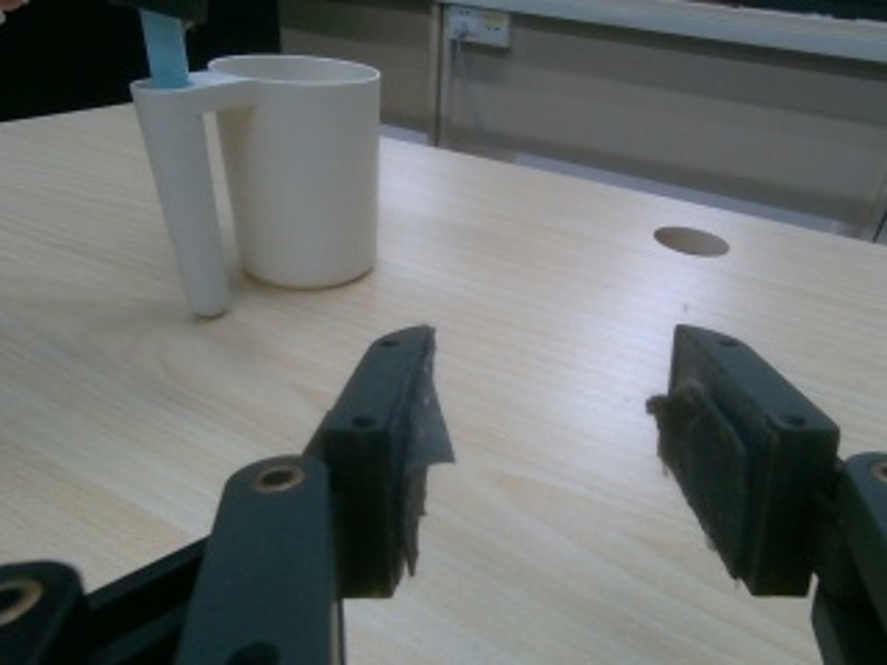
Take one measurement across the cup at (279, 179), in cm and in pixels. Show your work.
Real size ~ 11.1 cm
Endpoints: (248, 57), (307, 285)
Size in the image = sqrt((307 - 248)**2 + (285 - 57)**2) = 236 px
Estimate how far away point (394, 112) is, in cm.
173.6
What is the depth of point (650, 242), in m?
0.39
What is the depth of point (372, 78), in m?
0.27
